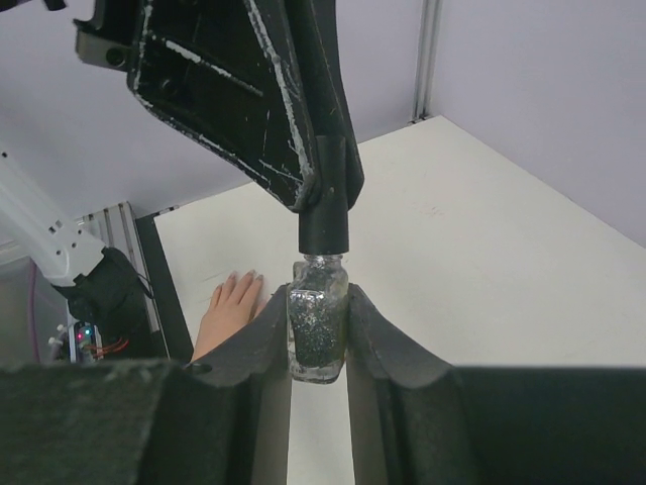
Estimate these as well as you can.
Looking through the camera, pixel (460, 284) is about 607mm away.
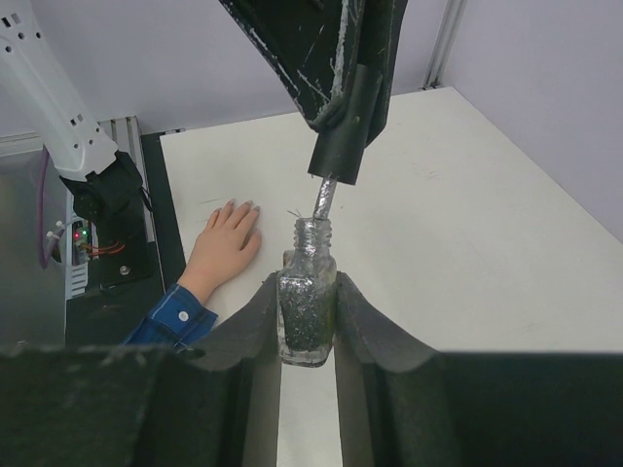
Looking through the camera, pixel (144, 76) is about 729mm away.
